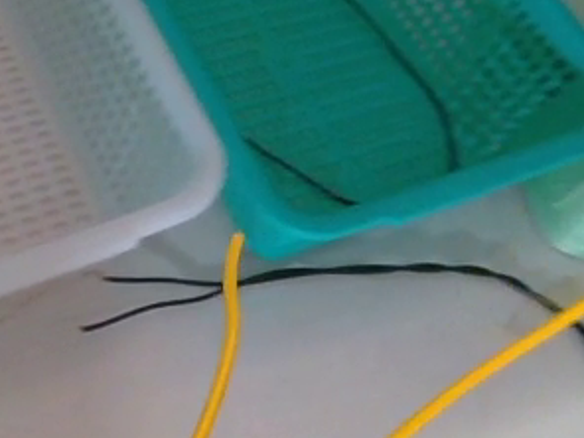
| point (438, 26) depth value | 59.3cm. |
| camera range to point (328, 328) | 48.0cm. |
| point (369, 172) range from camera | 55.0cm. |
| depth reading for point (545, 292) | 54.4cm. |
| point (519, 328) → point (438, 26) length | 22.4cm. |
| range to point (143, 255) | 46.7cm. |
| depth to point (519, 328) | 52.2cm. |
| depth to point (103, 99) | 45.3cm. |
